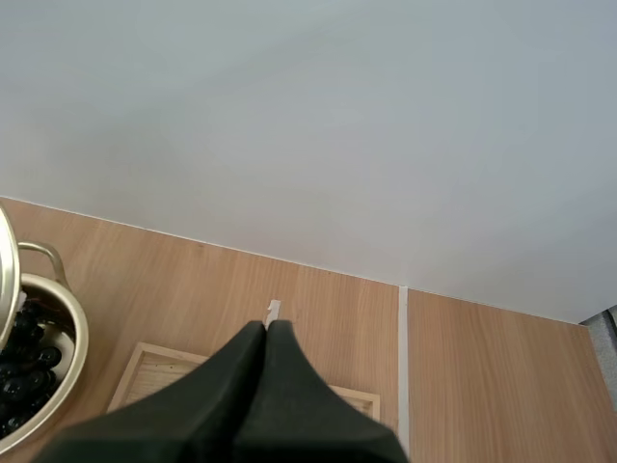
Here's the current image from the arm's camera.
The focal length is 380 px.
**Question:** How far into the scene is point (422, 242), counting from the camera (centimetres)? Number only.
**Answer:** 42.2

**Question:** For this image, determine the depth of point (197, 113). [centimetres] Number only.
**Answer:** 32.3

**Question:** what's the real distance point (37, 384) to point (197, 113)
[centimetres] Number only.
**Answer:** 26.7

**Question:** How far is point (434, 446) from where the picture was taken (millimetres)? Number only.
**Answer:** 397

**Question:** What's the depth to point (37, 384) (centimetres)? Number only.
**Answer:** 31.1

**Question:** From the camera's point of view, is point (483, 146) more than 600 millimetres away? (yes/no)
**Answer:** No

